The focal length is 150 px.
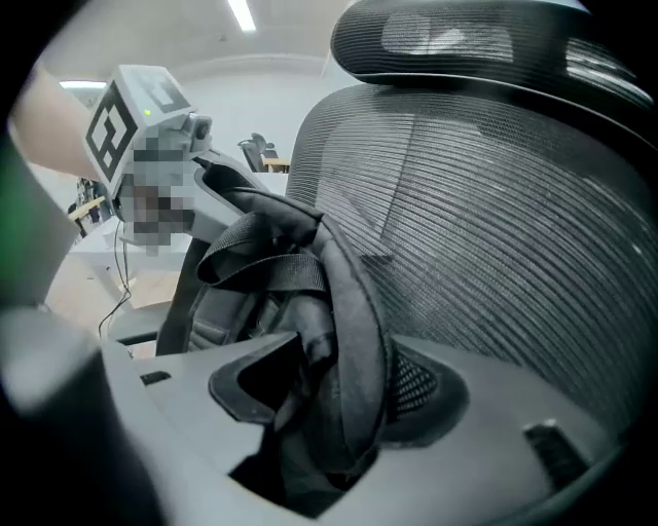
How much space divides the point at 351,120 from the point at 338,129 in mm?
20

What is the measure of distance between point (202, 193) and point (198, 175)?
31 mm

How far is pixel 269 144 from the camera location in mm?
2498

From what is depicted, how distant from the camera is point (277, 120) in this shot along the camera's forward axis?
233.7 cm

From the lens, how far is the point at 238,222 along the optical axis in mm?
102

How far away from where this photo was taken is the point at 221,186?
132mm

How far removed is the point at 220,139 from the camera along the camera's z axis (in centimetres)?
218.0

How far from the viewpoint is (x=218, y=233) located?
0.098 metres

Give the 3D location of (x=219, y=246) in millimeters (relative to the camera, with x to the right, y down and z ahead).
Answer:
(-76, -10, 91)

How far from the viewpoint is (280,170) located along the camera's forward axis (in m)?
2.075

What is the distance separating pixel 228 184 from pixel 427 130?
0.188 metres

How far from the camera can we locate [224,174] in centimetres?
12.8

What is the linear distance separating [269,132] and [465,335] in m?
3.775

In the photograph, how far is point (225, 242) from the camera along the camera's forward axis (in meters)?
0.092

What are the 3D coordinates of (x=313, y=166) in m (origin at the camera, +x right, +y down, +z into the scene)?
(-0.026, -0.127, 0.190)

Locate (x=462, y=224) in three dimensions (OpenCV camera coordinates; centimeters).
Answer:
(8.2, -2.3, 8.0)
